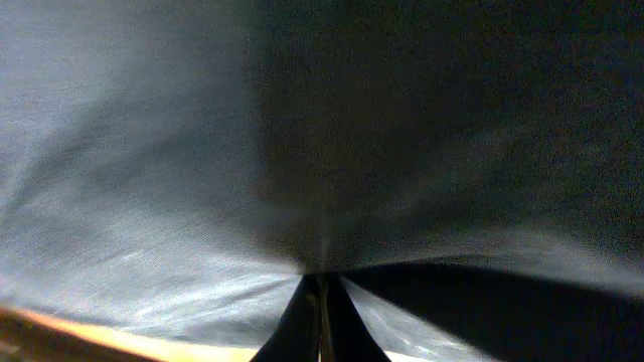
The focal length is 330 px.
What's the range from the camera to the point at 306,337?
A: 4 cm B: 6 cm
B
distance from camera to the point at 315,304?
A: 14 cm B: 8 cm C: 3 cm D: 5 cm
B
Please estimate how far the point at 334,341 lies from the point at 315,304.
2 cm
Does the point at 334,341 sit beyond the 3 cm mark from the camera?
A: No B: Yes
B
